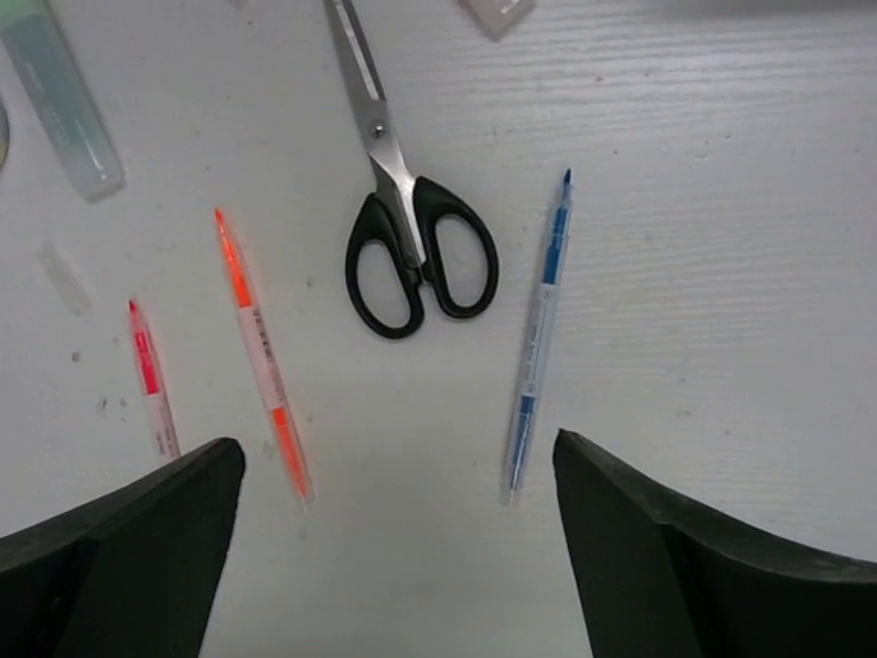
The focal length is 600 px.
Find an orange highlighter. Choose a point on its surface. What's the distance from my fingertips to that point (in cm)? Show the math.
Where the fingertips would meet: pixel (397, 447), depth ≈ 14.9 cm
Orange highlighter: pixel (248, 311), depth ≈ 27.3 cm
Ahead = object depth - fingertip depth = 27.3 - 14.9 = 12.4 cm
Right of the fingertips ≈ -7.2 cm
Down from the fingertips ≈ -4.6 cm
Straight-line distance = √(ahead² + right² + down²) = √(12.4² + (-7.2)² + (-4.6)²) = 15.1 cm
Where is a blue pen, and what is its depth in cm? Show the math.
Pixel: (545, 297)
Opposite edges: (511, 503), (566, 174)
Span in pixels = √((566 - 511)² + (503 - 174)²) = 334 px
Physical span ≈ 14.6 cm
Depth = focal length · physical span / span in pixels = 600 · 14.6 / 334 = 26.2 cm
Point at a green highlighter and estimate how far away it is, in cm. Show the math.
Pixel: (28, 29)
Opposite edges: (34, 103), (81, 81)
Span in pixels = √((81 - 34)² + (103 - 81)²) = 52 px
Physical span ≈ 2.3 cm
Depth = focal length · physical span / span in pixels = 600 · 2.3 / 52 = 26.5 cm
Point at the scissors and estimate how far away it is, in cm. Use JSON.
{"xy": [401, 217], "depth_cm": 25.3}
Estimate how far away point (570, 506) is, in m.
0.14
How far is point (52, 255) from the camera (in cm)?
28.7
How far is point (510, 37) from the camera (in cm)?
23.7
